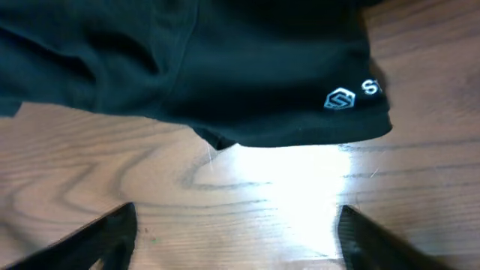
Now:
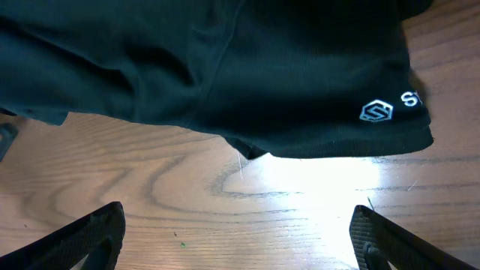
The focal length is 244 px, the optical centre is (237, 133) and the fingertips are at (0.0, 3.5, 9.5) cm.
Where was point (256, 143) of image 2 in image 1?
[224, 134]
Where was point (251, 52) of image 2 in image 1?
[215, 39]
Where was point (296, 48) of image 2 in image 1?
[260, 36]
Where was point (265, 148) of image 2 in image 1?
[233, 138]
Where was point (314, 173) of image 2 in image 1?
[284, 163]
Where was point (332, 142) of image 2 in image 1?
[299, 131]
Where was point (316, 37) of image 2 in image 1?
[279, 25]
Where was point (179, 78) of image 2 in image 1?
[143, 66]
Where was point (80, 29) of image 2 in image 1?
[32, 11]
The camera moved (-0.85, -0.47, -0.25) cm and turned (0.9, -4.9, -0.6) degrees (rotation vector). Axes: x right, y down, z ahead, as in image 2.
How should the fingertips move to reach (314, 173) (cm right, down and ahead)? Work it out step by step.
Match in image 1: (284, 163)
Lens distortion: small
Corrected for the turn = (284, 163) rotated by (-0.9, 4.9, 0.6) degrees = (306, 168)
Parallax in x = 306 - 314 = -8 px, too small to triangulate
Depth: about 20.5 cm
Right of the camera = (x - centre x) * depth / focal length = (314 - 237) * 20.5 / 244 = 6.5 cm
Down from the camera = (y - centre y) * depth / focal length = (173 - 133) * 20.5 / 244 = 3.4 cm
Offset = (right, down, depth) - fingertips = (6.5, 3.4, 20.5) - (0.0, 3.5, 9.5) = (6.5, -0.1, 11.0) cm
If I closed now, would that point be between the fingertips? no
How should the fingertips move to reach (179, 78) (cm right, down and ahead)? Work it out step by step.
Match in image 1: (143, 66)
Lens distortion: small
Corrected for the turn = (143, 66) rotated by (-0.9, 4.9, 0.6) degrees = (167, 71)
Parallax in x = 167 - 179 = -12 px
Pixels from centre = 167 - 237 = -70 px
Depth = (focal length * move right - pixels from centre * move ahead) / parallax = (244 * (-0.85) - (-70) * (-0.25)) / (-12) = (-207.4 - 17.5) / (-12) = -224.9 / (-12) = 18.7 cm
Right of the camera = (x - centre x) * depth / focal length = (179 - 237) * 18.7 / 244 = -4.4 cm
Down from the camera = (y - centre y) * depth / focal length = (78 - 133) * 18.7 / 244 = -4.2 cm
Offset = (right, down, depth) - fingertips = (-4.4, -4.2, 18.7) - (0.0, 3.5, 9.5) = (-4.4, -7.7, 9.2) cm
If I closed now, would that point be between the fingertips? no
